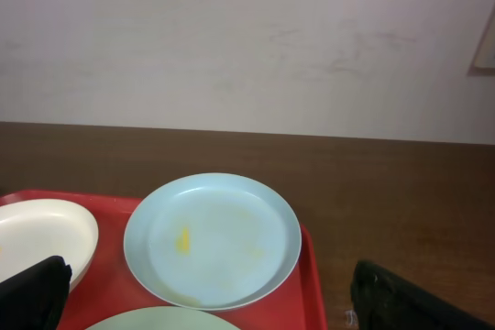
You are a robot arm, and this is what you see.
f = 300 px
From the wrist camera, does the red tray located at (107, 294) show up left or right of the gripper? left
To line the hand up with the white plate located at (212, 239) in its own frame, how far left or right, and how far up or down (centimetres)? 0.3 right and 14.2 down
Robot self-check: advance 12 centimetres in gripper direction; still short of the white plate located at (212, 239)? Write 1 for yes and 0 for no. 1
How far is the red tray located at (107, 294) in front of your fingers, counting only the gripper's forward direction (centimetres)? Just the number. 13.1
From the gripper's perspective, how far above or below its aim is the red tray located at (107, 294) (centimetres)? 15.8 down
